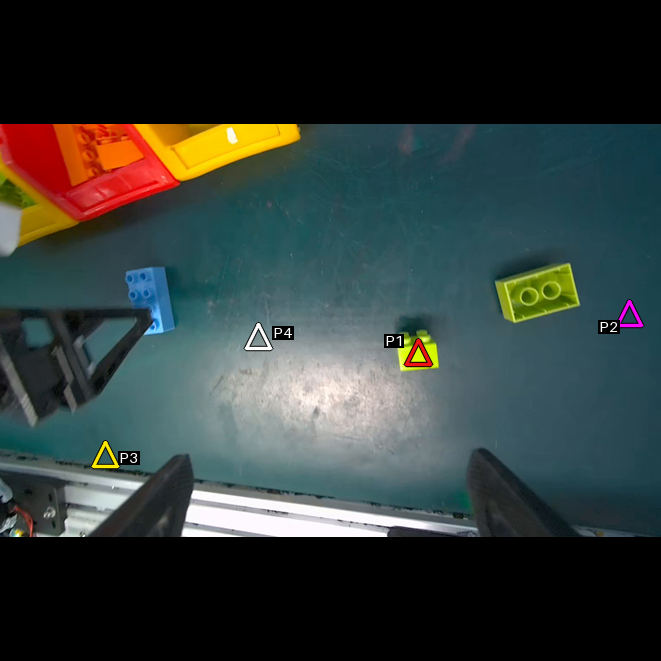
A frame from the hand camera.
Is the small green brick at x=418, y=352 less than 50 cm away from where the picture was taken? Yes.
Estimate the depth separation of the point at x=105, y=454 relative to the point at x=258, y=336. By about 5.9 cm.
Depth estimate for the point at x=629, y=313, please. About 25.1 cm.
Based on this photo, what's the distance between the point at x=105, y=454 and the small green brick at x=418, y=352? Best guess: 38.7 cm.
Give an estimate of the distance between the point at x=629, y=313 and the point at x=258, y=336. 32.5 cm
